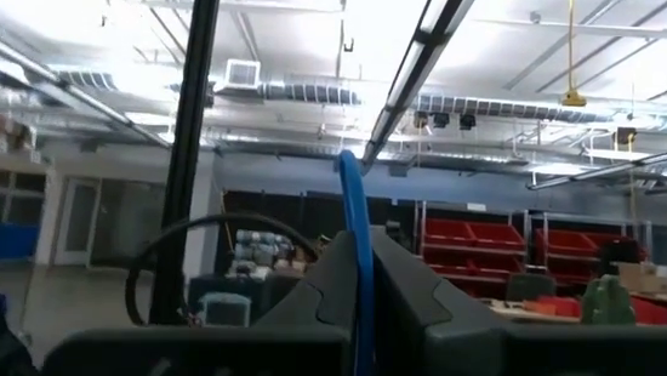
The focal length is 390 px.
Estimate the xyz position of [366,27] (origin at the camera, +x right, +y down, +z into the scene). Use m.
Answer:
(0.277, -1.343, 3.250)

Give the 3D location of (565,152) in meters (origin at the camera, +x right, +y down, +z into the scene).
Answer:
(2.747, -0.426, 4.718)

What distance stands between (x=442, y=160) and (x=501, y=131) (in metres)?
0.76

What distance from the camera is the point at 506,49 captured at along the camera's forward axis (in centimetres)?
344.6

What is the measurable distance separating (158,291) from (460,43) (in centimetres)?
344.9

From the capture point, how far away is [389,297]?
0.07 metres

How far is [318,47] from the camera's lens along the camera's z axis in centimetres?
358.9

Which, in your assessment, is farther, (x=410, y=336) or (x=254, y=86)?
(x=254, y=86)

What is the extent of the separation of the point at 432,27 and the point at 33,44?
388.2cm

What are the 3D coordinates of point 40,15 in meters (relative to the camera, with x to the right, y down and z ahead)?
(-2.579, -1.521, 3.276)

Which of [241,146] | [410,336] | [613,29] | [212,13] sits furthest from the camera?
[241,146]

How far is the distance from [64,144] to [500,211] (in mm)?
5214

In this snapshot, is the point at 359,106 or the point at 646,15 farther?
the point at 359,106

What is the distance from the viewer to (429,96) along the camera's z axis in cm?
401.4

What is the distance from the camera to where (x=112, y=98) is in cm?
419.4

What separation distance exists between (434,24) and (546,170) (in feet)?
12.15

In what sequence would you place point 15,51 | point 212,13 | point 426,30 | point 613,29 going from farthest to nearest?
point 15,51
point 613,29
point 426,30
point 212,13

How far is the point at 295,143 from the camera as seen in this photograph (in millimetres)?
4905

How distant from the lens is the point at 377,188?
5.01 meters

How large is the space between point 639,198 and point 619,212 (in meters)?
0.36

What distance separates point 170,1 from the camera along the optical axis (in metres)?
3.08

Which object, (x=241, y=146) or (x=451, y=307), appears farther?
(x=241, y=146)

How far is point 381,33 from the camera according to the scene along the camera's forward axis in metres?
3.29
